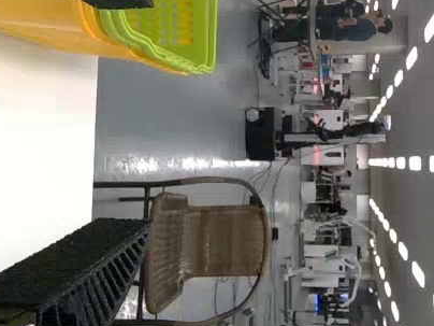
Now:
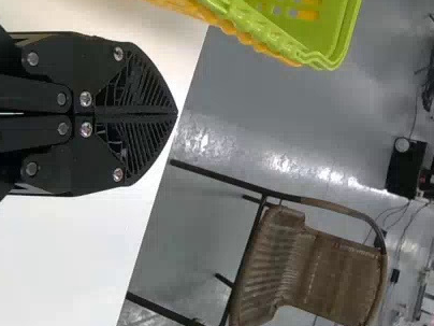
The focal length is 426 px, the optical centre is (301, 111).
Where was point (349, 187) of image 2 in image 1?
[215, 166]
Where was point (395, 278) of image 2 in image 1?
[276, 235]
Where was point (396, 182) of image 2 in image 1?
[255, 149]
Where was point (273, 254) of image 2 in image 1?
[168, 237]
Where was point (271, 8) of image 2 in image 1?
[158, 40]
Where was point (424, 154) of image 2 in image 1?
[274, 118]
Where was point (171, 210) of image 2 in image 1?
hidden
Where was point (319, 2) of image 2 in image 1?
[190, 31]
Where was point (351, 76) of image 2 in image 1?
hidden
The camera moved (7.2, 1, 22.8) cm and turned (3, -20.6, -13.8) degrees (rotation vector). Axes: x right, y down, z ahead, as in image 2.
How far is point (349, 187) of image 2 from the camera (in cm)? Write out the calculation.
Same point in image 1: (215, 166)
Lens distortion: small
With the camera's turn undone = (215, 166) rotated by (-3, 20.6, 13.8) degrees = (355, 184)
Shift in x = 355 - 349 = 6 px, too small to triangulate
Depth ≈ 336.5 cm
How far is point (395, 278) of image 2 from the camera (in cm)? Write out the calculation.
Same point in image 1: (276, 235)
Lens distortion: small
With the camera's turn undone = (276, 235) rotated by (-3, 20.6, 13.8) degrees = (398, 273)
Shift in y = 273 - 278 = -5 px, too small to triangulate
Depth ≈ 578.9 cm
